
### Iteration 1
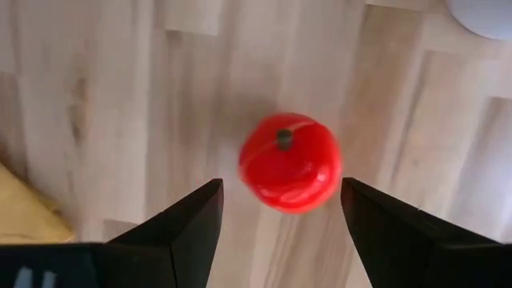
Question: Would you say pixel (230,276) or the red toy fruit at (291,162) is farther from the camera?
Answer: pixel (230,276)

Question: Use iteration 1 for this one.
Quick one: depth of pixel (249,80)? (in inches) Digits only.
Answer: 6.8


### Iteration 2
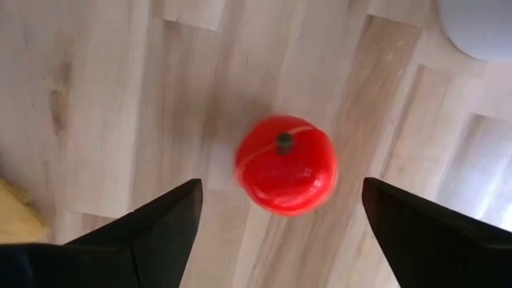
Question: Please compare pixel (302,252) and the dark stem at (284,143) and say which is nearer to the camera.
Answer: dark stem at (284,143)

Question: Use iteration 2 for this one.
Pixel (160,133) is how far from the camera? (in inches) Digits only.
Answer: 7.0


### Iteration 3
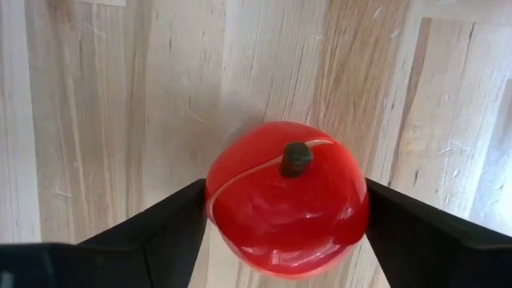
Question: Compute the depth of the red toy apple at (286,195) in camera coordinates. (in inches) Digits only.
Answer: 3.3


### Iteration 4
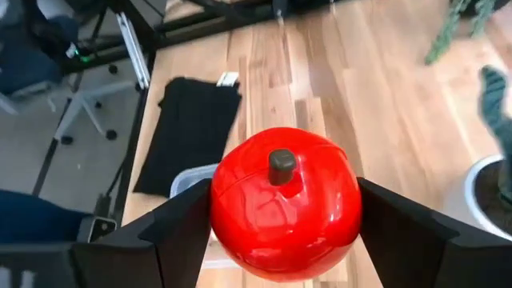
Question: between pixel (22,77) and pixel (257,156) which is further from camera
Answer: pixel (22,77)

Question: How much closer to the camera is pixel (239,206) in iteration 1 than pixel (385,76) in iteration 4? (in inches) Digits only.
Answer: 9.3

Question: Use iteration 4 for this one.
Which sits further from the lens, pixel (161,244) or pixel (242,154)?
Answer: pixel (242,154)

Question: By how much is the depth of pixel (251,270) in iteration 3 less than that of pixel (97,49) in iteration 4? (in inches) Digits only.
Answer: 21.5

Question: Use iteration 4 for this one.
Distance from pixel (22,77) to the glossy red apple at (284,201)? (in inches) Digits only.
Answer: 71.5

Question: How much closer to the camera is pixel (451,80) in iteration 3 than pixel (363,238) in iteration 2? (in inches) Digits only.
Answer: 3.1

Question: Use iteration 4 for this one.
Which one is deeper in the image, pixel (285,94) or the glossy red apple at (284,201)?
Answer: pixel (285,94)

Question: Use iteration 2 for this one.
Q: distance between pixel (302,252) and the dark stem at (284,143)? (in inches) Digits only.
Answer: 4.5

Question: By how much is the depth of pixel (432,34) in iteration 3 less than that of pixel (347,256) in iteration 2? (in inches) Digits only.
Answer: 3.4

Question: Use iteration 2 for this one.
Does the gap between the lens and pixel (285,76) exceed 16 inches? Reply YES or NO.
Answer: NO.

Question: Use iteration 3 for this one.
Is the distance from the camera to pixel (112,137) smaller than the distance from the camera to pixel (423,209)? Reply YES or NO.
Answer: NO.

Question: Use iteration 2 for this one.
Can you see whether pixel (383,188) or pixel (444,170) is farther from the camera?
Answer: pixel (444,170)

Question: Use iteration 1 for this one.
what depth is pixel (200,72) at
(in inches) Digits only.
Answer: 6.8

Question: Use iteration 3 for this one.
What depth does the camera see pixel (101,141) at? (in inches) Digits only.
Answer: 5.0

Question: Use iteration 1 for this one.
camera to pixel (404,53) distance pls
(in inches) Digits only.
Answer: 6.5

